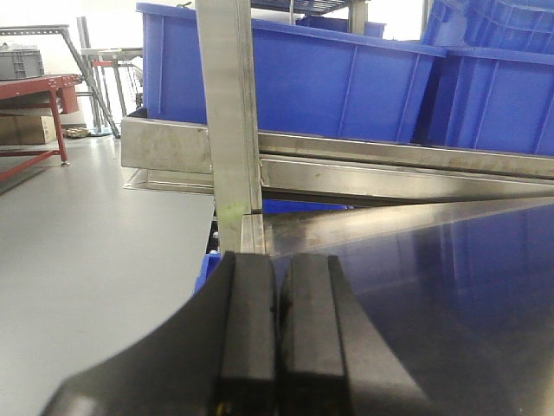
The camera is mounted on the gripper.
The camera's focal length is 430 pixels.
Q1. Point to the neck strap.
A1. Can't see any neck strap

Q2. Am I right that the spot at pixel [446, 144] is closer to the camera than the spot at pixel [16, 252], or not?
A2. Yes

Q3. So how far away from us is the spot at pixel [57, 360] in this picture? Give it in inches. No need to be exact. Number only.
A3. 52

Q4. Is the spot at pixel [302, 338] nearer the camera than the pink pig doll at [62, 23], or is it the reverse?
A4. Not in the image

